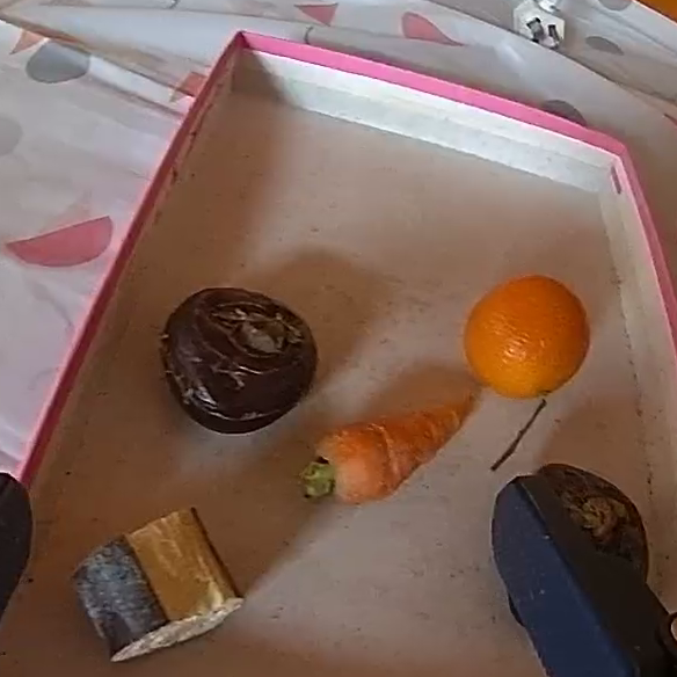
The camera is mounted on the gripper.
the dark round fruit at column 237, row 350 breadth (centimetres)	4
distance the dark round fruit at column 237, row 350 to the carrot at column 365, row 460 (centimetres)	4
